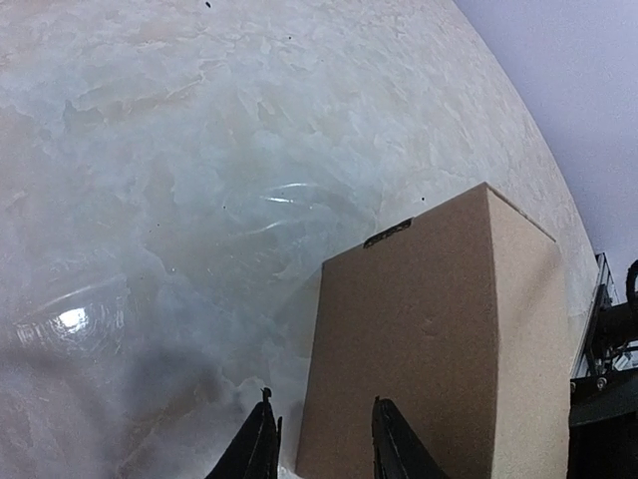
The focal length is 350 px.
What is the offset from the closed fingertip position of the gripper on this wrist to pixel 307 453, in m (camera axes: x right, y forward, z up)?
(-0.007, 0.044, -0.045)

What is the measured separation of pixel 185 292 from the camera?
14.4 centimetres

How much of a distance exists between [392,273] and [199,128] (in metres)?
0.122

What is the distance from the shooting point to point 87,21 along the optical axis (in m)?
0.150

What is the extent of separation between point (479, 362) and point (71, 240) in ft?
0.514

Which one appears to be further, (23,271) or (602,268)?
(602,268)

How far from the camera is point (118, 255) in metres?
0.132

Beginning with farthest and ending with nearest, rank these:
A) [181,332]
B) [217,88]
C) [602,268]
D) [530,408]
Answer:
[602,268]
[217,88]
[181,332]
[530,408]

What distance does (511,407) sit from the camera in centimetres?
8.0

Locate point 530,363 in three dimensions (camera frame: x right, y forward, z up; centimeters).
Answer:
(6.5, 9.1, -3.8)

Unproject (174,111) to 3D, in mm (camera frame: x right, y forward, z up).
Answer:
(-77, 167, 68)

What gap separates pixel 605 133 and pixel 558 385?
0.623m

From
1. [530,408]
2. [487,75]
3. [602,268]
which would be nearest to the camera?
[530,408]

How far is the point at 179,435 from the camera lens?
122mm

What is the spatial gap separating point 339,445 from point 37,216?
15.8cm

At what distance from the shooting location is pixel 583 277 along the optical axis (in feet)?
1.415

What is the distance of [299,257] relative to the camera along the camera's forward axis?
0.181 meters

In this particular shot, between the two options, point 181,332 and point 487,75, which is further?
point 487,75

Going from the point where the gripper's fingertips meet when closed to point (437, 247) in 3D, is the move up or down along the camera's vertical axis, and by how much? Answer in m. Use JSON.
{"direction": "up", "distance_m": 0.048}

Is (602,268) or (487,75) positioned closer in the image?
(487,75)

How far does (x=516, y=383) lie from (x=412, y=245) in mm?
63

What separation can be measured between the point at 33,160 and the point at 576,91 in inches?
29.27

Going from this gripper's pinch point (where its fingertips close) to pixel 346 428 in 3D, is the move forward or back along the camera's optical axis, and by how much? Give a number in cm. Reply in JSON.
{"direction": "forward", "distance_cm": 3.0}

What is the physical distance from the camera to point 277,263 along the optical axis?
173 millimetres

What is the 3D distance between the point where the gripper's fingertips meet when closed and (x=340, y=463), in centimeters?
4.5

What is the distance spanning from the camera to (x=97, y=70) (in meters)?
0.147

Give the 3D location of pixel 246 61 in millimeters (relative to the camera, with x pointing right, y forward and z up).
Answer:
(-47, 204, 115)
